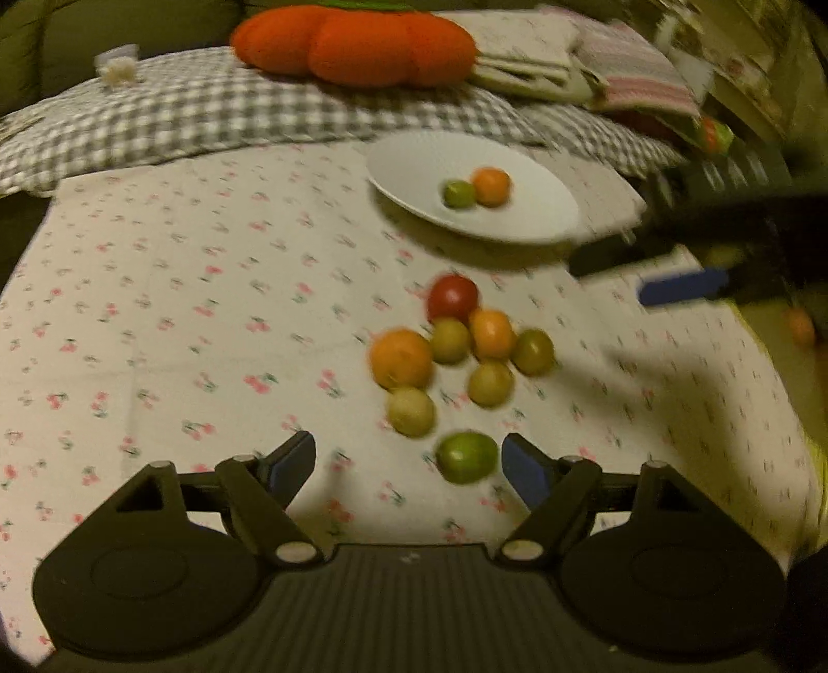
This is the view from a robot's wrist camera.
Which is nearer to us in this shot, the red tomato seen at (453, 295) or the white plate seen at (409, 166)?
red tomato
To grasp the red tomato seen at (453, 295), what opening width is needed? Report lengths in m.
0.034
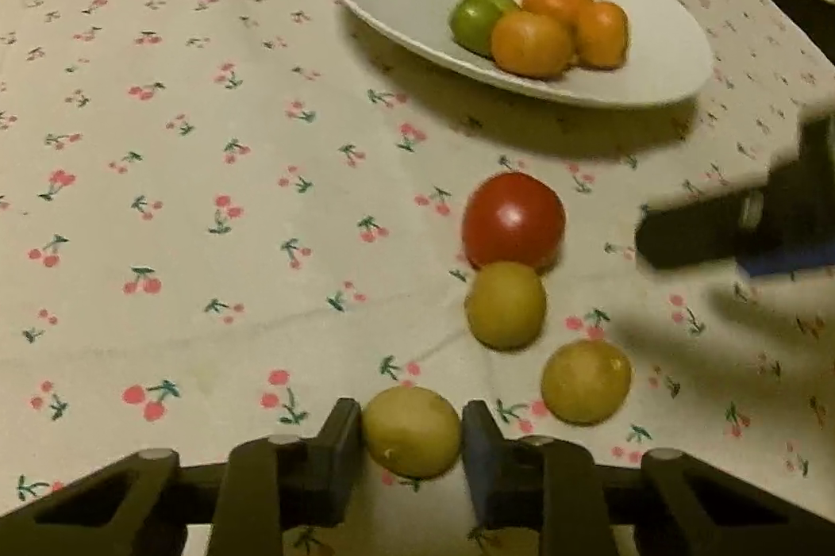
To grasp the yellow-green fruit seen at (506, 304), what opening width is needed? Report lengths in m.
0.026
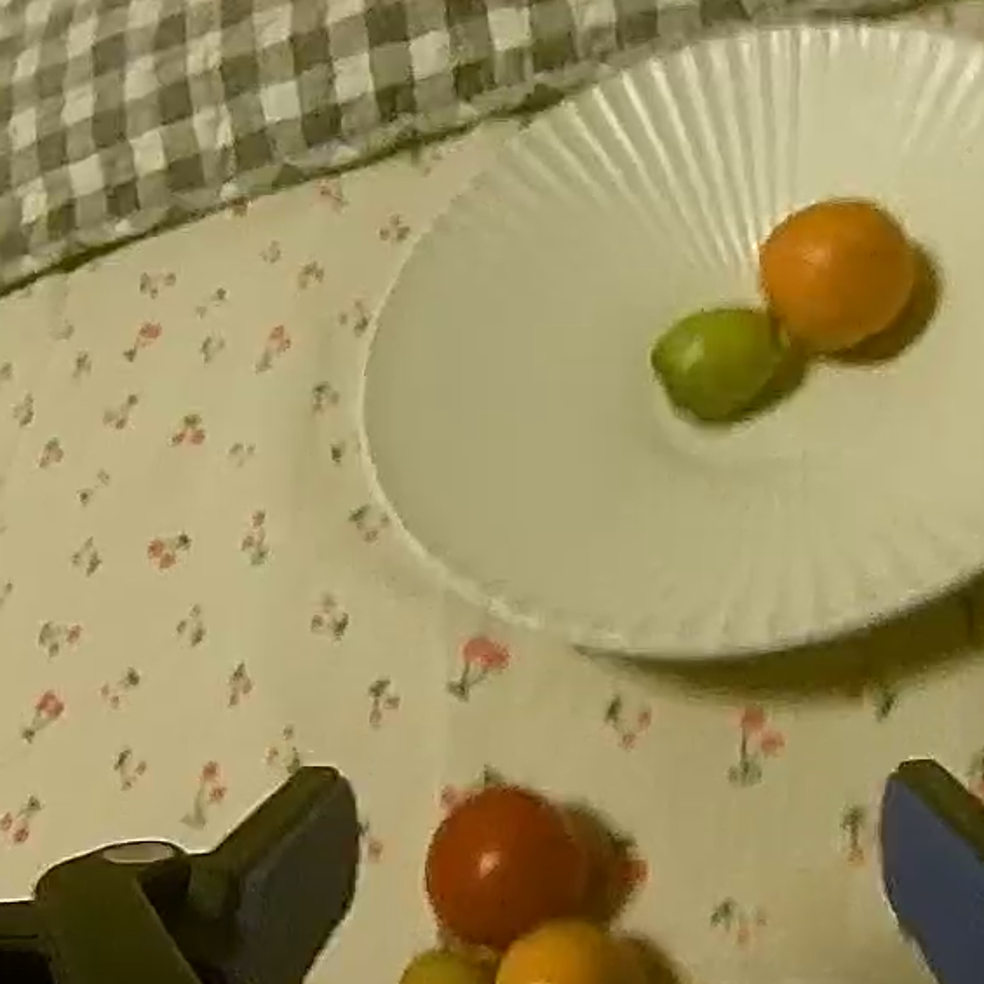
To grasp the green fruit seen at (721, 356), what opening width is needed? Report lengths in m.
0.033
